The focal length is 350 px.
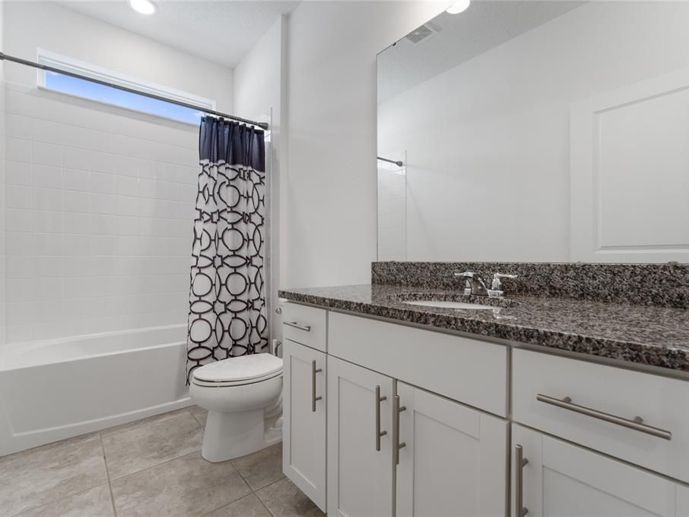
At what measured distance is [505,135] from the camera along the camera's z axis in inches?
50.9

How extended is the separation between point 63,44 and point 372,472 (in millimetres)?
3236

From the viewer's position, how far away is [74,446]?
6.24 feet

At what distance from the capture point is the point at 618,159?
3.32 ft

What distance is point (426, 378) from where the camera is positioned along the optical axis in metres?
0.88

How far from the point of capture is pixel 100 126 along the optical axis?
2.64 meters

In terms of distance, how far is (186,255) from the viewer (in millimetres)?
3012

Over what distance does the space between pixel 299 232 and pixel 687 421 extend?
203 centimetres

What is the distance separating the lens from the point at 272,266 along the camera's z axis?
265cm

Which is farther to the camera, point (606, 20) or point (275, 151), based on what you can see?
point (275, 151)

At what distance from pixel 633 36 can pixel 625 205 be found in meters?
0.49

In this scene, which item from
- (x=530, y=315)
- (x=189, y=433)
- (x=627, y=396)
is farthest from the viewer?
(x=189, y=433)

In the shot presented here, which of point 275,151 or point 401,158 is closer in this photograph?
point 401,158

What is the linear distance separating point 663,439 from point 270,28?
9.72 feet

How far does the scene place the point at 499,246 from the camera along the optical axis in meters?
1.30

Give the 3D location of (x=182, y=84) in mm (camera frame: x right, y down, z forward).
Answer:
(-1332, -1431, 2928)

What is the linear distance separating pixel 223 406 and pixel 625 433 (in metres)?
1.60

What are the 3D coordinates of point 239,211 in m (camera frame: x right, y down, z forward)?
(-0.73, -0.32, 2.46)

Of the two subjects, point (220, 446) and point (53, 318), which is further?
point (53, 318)

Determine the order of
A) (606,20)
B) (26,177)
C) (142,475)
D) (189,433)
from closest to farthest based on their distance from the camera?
1. (606,20)
2. (142,475)
3. (189,433)
4. (26,177)

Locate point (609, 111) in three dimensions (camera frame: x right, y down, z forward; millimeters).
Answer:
(792, -438, 1033)

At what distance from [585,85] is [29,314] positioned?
10.7 ft

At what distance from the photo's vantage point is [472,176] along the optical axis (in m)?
1.39
